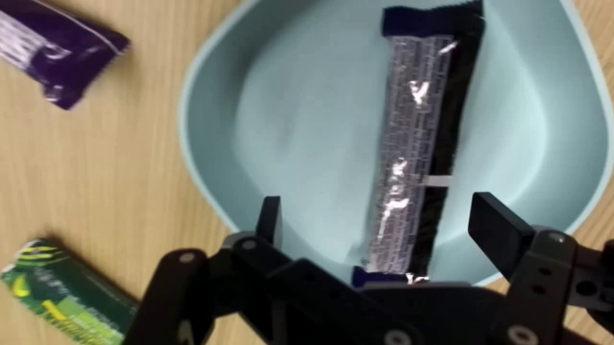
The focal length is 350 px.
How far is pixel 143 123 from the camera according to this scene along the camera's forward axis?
201mm

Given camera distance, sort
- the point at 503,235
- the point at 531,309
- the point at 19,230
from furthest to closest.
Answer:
the point at 19,230 → the point at 503,235 → the point at 531,309

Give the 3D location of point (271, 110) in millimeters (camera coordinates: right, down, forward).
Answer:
(-21, -32, 193)

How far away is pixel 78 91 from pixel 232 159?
0.265ft

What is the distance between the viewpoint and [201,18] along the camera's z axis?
0.178 m

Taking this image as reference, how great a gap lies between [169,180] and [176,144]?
0.081 ft

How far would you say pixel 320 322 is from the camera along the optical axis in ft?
0.258

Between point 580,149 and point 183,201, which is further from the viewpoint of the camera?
point 183,201

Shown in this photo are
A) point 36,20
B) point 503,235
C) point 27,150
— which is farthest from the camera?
point 27,150

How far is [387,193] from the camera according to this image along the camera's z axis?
0.605 feet

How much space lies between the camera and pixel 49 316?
0.749ft

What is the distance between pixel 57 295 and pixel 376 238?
203 millimetres

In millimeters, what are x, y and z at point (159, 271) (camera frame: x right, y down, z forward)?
(-42, 29, 98)

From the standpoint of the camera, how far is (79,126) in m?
0.204

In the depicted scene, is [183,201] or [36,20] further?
[183,201]

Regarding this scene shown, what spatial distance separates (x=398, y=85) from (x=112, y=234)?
202 mm

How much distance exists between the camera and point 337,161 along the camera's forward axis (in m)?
0.203

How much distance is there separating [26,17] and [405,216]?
0.668 ft

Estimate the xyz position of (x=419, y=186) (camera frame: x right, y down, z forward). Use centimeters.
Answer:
(5.6, 0.9, 18.0)

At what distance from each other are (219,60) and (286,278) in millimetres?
114

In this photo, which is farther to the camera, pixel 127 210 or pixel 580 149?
pixel 127 210

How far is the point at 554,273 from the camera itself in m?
0.089

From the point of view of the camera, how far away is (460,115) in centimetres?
16.9
